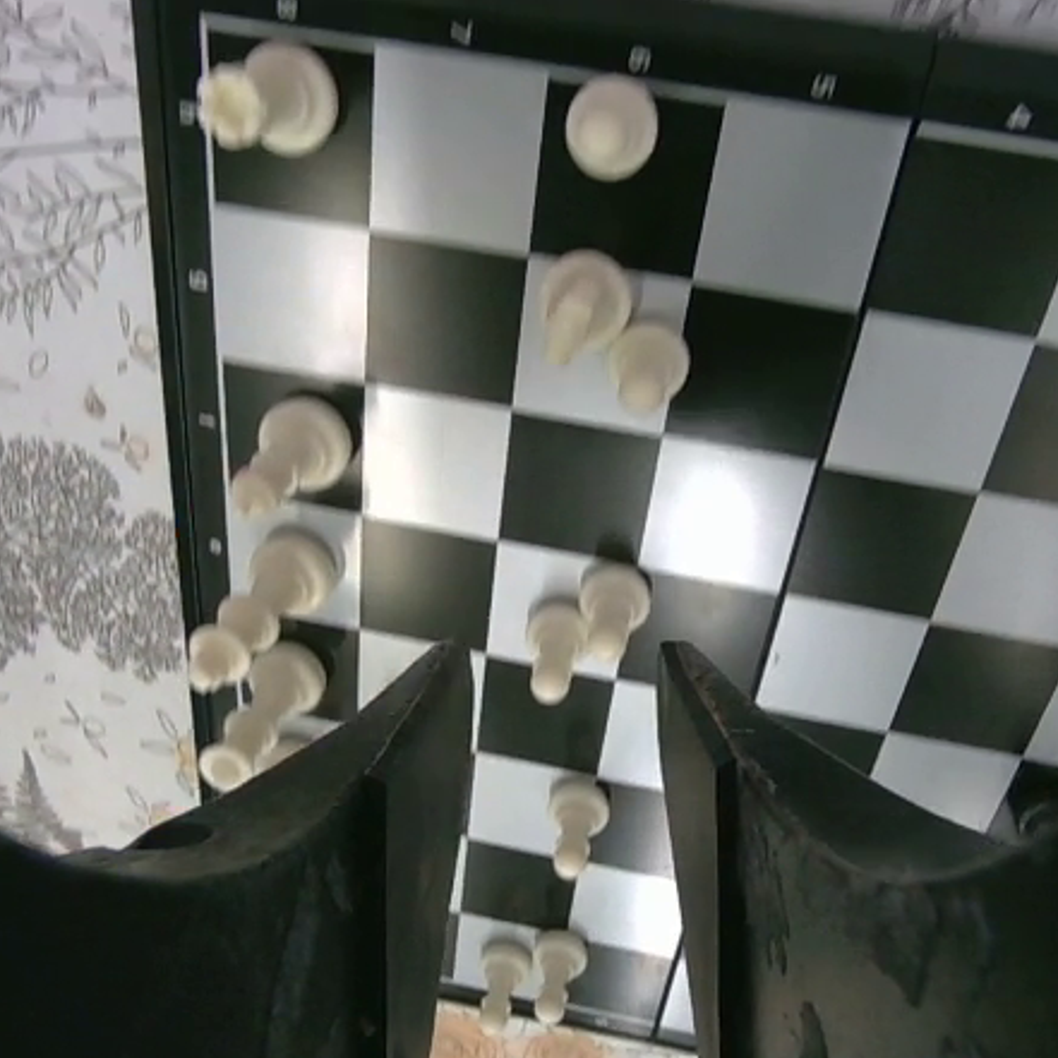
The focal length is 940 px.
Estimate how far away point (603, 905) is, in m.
0.263
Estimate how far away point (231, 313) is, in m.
0.194
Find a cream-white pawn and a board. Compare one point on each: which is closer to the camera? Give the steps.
Cream-white pawn: pixel (576, 802), depth: about 23.8 cm
Board: pixel (956, 279), depth: about 17.0 cm
Compare the depths: 17.0 < 23.8
Closer: board
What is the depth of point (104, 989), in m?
0.043
